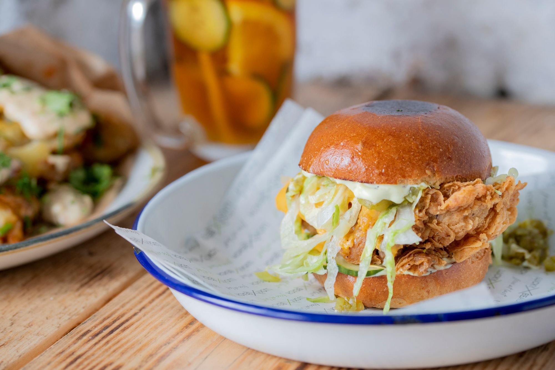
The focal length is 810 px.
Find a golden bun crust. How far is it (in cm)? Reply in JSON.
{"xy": [397, 145], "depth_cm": 42.9}
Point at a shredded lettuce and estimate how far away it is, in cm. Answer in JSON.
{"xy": [399, 238], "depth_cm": 43.0}
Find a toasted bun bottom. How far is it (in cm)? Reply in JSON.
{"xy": [415, 284], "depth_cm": 44.0}
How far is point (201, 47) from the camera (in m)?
0.669
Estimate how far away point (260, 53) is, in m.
0.668
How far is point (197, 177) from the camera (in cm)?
56.7
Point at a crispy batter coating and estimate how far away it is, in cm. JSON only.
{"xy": [446, 224], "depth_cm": 43.7}
